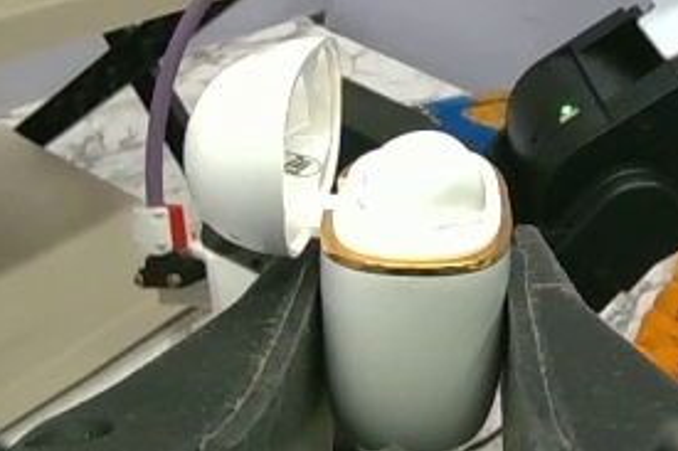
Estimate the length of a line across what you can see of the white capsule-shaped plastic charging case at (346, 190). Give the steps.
True size: about 5.1 cm
Edges: (257, 55), (489, 407)
Size in pixels = sqrt((489 - 257)^2 + (407 - 55)^2) = 422 px
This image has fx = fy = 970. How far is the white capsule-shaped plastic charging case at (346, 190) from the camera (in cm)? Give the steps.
Depth = focal length * true size / size in pixels = 970 * 5.1 / 422 = 11.7 cm
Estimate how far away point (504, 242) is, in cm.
11.2
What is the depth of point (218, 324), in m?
0.102
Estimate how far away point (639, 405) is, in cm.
8.1
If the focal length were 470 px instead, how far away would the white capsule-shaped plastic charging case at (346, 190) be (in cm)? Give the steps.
Depth = focal length * true size / size in pixels = 470 * 5.1 / 422 = 5.7 cm
